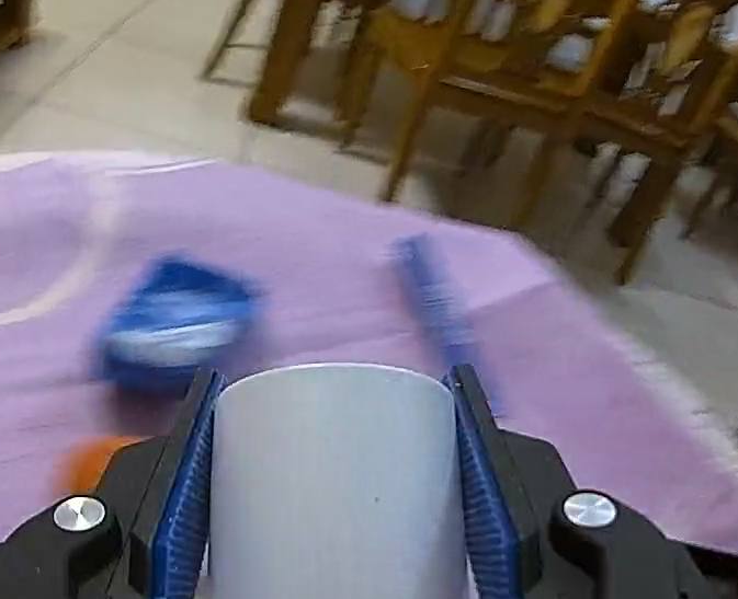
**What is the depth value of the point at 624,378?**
0.31 m

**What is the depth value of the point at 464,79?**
1.43 m

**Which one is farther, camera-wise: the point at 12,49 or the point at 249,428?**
the point at 12,49

